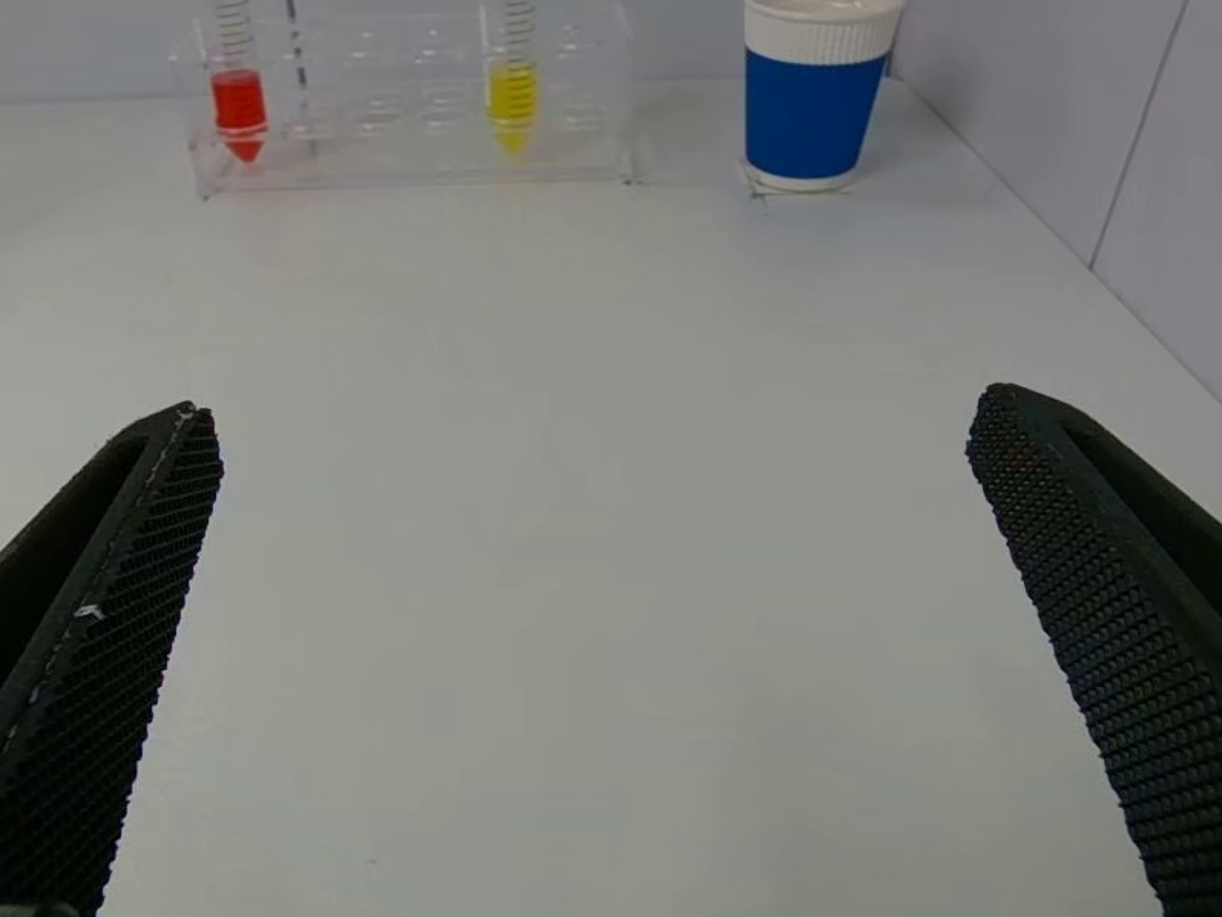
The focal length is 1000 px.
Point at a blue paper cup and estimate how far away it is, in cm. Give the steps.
Position in the image: (821, 19)
Edge pixels: (745, 83), (877, 83)
Size in the image = 877 - 745 = 132 px
Real size ≈ 6.3 cm
Depth = focal length × real size / size in the image = 1000 × 6.3 / 132 = 47.7 cm
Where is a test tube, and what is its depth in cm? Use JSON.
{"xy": [227, 45], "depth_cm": 50.8}
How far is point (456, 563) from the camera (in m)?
0.311
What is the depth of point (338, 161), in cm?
54.4
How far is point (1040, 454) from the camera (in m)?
0.109
